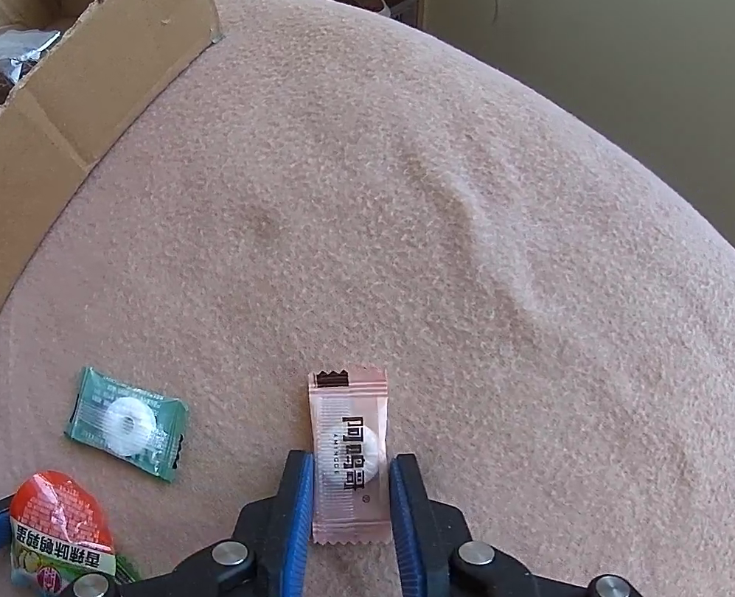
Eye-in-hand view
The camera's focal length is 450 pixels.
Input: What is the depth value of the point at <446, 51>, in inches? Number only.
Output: 7.1
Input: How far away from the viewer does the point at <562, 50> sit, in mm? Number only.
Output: 506
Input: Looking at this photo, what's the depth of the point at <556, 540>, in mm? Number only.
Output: 111
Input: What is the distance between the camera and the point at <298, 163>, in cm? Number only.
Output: 15.8
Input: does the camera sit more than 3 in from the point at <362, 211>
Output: yes
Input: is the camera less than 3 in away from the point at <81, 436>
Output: no
